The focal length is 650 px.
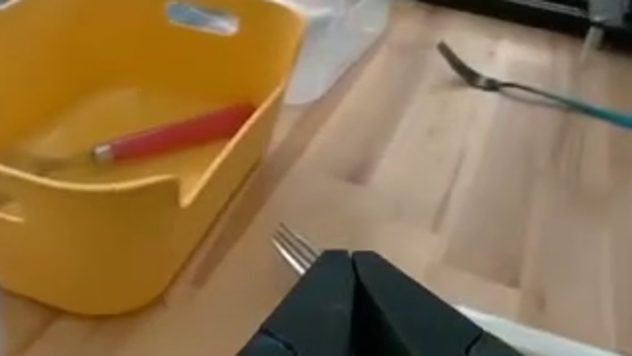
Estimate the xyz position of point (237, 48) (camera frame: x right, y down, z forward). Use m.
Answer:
(-0.047, -0.077, 0.384)

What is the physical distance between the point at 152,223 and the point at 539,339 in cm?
16.8

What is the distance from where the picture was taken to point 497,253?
0.333 m

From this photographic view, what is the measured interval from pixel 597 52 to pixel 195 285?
17.66 inches

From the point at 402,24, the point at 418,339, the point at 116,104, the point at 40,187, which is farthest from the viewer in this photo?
the point at 402,24

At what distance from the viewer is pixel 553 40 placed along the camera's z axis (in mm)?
589

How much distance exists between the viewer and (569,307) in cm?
30.6

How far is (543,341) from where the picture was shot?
27.6cm

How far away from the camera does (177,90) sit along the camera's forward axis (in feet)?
1.326

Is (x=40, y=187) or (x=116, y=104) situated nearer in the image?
(x=40, y=187)

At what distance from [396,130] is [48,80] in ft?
0.707

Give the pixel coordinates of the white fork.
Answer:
(529, 343)

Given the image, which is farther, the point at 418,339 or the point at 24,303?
the point at 24,303

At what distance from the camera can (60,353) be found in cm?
24.8

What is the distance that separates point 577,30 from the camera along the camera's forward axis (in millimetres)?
603

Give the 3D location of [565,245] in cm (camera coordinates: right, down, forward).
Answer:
(13.2, 3.6, 34.4)

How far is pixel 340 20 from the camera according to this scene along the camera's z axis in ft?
1.411

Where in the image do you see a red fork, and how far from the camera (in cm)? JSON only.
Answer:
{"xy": [179, 132], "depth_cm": 35.7}

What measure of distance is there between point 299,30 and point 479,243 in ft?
0.488
